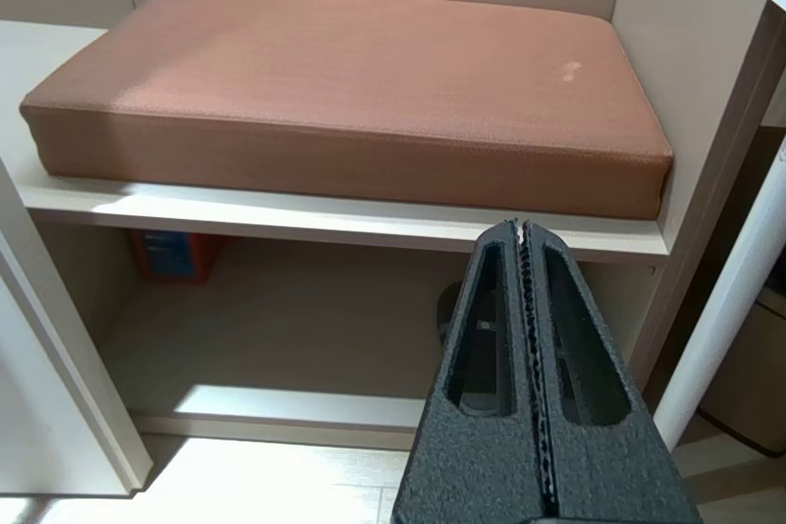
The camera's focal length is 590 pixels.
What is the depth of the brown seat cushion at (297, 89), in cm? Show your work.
Physical span ≈ 66.0 cm
Endpoints: (54, 72), (655, 116)
Apparent span = √((655 - 54)² + (116 - 72)²) = 603 px
Depth = focal length · physical span / apparent span = 590 · 66.0 / 603 = 64.6 cm
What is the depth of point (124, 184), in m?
0.64
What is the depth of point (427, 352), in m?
0.95
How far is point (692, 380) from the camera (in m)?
0.63
